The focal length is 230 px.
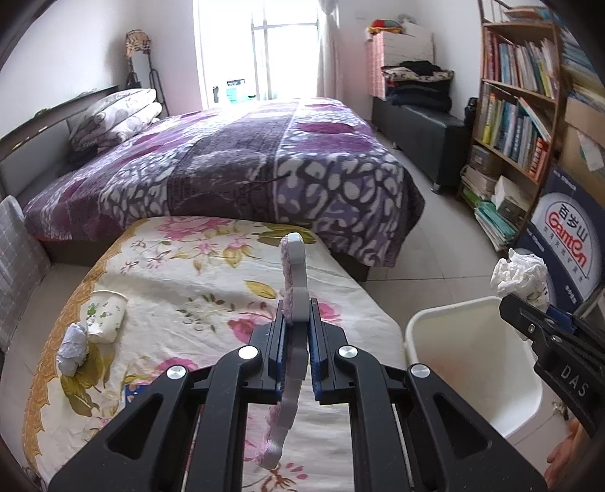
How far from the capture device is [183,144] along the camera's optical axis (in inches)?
25.18

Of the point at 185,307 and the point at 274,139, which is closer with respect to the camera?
the point at 185,307

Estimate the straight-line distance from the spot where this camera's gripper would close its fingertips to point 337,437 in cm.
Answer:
17.0

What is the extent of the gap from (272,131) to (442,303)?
0.73m

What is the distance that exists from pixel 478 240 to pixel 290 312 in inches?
40.49

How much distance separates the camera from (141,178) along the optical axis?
49.9cm

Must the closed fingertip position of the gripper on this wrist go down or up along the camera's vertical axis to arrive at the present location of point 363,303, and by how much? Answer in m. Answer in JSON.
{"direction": "down", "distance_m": 0.043}

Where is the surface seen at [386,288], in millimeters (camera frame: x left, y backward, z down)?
(-258, -643, 111)

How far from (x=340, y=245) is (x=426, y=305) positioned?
1.108 feet

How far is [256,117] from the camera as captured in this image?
34.80 inches

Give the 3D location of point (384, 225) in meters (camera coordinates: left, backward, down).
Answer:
(-0.173, -0.442, -0.050)

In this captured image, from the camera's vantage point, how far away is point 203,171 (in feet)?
1.54

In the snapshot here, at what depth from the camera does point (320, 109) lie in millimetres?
978

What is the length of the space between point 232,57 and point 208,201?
95.47 inches

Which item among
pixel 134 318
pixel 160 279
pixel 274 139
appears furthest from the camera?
pixel 274 139

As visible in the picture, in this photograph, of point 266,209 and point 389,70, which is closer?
point 266,209

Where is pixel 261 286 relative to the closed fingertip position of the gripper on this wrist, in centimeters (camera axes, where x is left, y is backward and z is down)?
(5.2, -20.0, 1.6)

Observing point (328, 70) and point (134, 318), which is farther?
point (328, 70)

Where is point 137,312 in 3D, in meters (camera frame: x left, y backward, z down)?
(0.256, -0.298, 0.098)

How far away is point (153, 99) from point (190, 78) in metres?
0.74

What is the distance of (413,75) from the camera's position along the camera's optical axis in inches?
44.59

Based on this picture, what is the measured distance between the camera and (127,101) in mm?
1079

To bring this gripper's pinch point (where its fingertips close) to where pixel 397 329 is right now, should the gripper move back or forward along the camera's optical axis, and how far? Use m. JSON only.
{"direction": "forward", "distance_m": 0.146}

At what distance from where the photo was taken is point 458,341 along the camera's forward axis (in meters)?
0.32

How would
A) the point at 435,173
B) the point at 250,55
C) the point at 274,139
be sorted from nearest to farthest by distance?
the point at 274,139
the point at 435,173
the point at 250,55

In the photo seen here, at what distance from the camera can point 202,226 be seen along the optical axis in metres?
0.45

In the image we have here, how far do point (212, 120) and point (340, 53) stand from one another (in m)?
1.58
